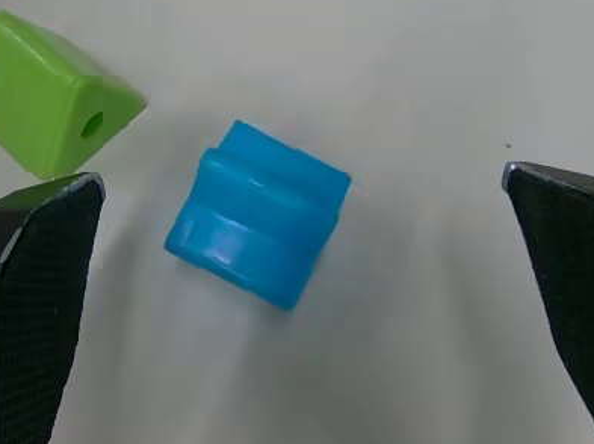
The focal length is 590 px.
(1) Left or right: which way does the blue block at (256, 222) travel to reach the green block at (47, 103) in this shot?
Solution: left
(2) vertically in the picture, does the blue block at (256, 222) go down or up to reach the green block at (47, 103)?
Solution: up
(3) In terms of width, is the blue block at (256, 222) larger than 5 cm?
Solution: No
